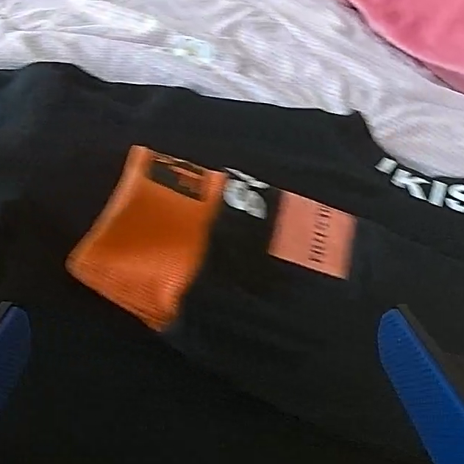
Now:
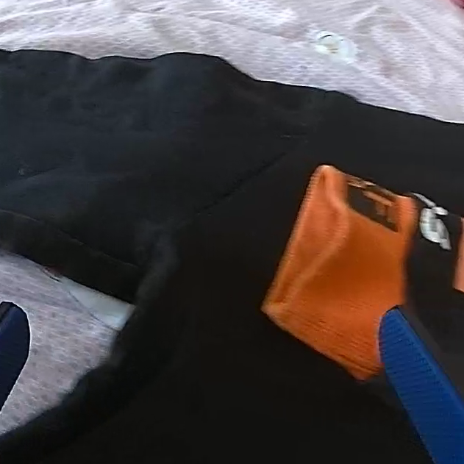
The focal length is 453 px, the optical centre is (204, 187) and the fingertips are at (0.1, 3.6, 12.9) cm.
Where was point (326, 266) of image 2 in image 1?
[116, 227]
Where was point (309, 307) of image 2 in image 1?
[98, 261]
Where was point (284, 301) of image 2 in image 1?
[79, 257]
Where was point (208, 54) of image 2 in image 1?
[67, 62]
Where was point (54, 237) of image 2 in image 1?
out of view
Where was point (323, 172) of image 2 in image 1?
[133, 151]
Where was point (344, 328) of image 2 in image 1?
[126, 278]
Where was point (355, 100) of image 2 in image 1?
[198, 94]
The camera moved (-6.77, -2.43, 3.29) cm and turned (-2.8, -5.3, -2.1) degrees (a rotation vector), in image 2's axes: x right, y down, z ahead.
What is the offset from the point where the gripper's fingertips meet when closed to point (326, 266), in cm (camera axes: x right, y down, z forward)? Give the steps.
Match in image 1: (116, 227)
Lens distortion: small
Without the rotation = (116, 227) rotated by (2.8, 5.3, 2.1) degrees = (158, 202)
Disparity in x = 158 - 326 = -168 px
Pixels from centre = 158 - 204 = -46 px
Depth = (focal length · move right - pixels from centre · move ahead) / disparity = (453 · (-6.77) - (-46) · 3.29) / (-168) = (-3066.81 - (-151.34)) / (-168) = -2915.47 / (-168) = 17.4 cm
Right of the camera ≈ 4.9 cm
Down from the camera ≈ 3.2 cm
From the fingertips = (right, down, depth) - fingertips = (4.9, 3.2, 17.4) - (0.1, 3.6, 12.9) = (4.8, -0.4, 4.5) cm
Between the fingers? no
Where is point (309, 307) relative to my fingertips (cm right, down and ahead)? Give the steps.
Match in image 1: (98, 261)
Lens distortion: small
Without the rotation = (98, 261) rotated by (2.8, 5.3, 2.1) degrees = (140, 234)
Disparity in x = 140 - 309 = -169 px
Pixels from centre = 140 - 204 = -64 px
Depth = (focal length · move right - pixels from centre · move ahead) / disparity = (453 · (-6.77) - (-64) · 3.29) / (-169) = (-3066.81 - (-210.56)) / (-169) = -2856.25 / (-169) = 16.9 cm
Right of the camera ≈ 4.1 cm
Down from the camera ≈ 4.7 cm
From the fingertips = (right, down, depth) - fingertips = (4.1, 4.7, 16.9) - (0.1, 3.6, 12.9) = (4.0, 1.1, 4.0) cm
Between the fingers? no
